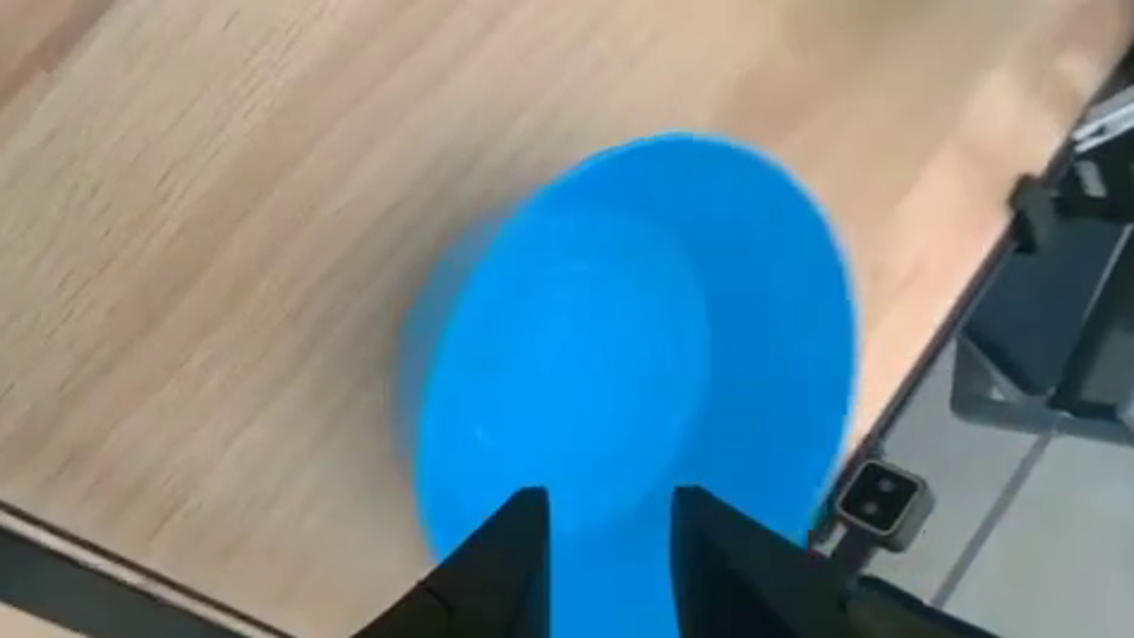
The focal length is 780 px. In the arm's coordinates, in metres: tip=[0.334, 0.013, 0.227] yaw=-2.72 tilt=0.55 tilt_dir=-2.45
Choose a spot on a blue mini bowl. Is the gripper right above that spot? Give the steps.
Blue mini bowl: pixel (638, 365)
Going straight down, the gripper lands at: (404, 410)
Error right in the image ≈ 0.065 m
Error up in the image ≈ 0.005 m
Image right, in the arm's axes = (cos(yaw), sin(yaw)) = (cos(-2.72), sin(-2.72)) = (-0.912, -0.409)
Image up, in the arm's axes = (-sin(yaw), cos(yaw)) = (0.409, -0.912)
Move = error right × image right + error up × image up = 0.065 × (-0.912, -0.409) + 0.005 × (0.409, -0.912) = (-0.057, -0.031) m
Target = tip + move = (0.334, 0.013) + (-0.057, -0.031) = (0.277, -0.018) m
Distance to move = √((-0.057)² + (-0.031)²) = 0.065 m
Lined up (within 0.02 m)? 0.065 ≥ 0.02, so no
